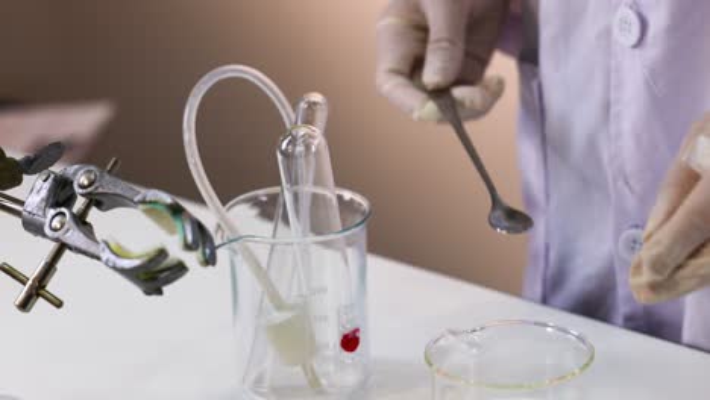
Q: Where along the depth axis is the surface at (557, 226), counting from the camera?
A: 1062 millimeters
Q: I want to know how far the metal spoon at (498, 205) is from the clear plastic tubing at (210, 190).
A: 207 millimeters
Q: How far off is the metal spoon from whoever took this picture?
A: 964 millimeters
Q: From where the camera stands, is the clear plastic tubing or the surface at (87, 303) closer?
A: the clear plastic tubing
